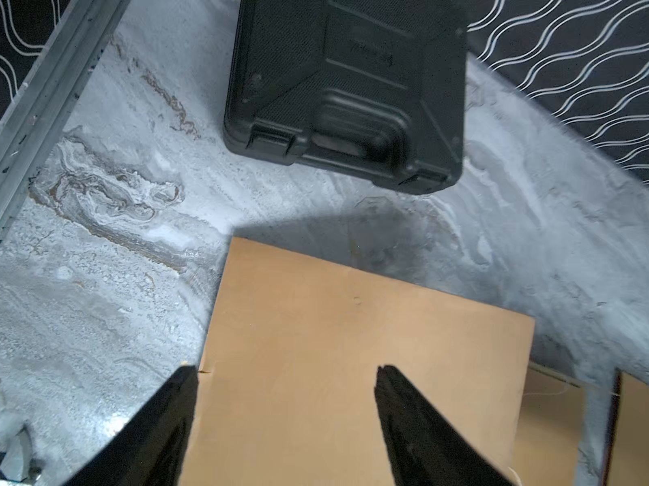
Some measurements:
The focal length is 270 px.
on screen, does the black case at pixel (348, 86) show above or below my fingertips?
In the photo, the black case at pixel (348, 86) is above the fingertips.
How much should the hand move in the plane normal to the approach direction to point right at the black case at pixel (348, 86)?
It's 5.0 cm right and 8.5 cm up.
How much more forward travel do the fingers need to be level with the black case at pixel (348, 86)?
Roughly 19.9 cm ahead of the tips.
